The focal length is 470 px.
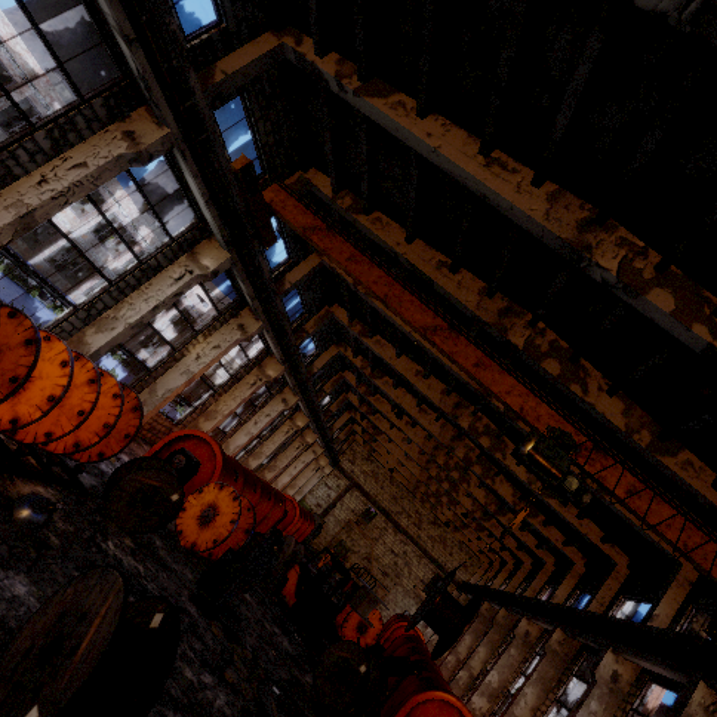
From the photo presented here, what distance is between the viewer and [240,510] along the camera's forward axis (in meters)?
13.5

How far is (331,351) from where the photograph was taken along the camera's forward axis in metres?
28.1

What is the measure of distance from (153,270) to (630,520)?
17154mm

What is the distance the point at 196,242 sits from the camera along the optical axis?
14.7m

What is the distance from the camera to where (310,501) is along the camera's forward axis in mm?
46803

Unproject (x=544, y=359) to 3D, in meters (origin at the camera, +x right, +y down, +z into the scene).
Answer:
(5.25, 0.02, 12.94)

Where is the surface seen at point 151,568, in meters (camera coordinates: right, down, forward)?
(-4.39, 4.49, 10.51)

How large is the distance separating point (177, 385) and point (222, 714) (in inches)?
467

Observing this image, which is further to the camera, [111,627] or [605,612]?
[605,612]

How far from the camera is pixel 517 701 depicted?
17218mm

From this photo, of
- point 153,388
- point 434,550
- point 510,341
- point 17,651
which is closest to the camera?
point 17,651

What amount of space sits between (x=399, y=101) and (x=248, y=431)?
19755 millimetres

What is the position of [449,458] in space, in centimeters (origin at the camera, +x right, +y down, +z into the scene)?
(588, 637, 2978)

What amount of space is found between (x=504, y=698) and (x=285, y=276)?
2065 cm

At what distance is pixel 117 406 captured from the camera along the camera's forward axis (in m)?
10.4

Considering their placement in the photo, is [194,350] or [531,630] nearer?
[194,350]

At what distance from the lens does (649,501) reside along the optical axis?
10.3 meters

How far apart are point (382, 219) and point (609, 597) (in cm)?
1726

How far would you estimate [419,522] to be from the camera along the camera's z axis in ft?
149

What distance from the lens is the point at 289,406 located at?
88.2ft

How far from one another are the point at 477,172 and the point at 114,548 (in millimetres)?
10619

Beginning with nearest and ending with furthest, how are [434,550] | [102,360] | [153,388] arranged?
[153,388], [102,360], [434,550]

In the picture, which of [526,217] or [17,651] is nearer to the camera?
[17,651]
